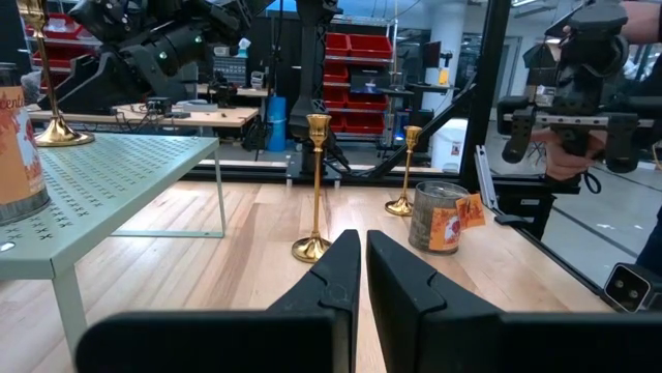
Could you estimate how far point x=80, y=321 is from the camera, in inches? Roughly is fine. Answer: 7 inches.
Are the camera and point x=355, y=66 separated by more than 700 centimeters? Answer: Nope.
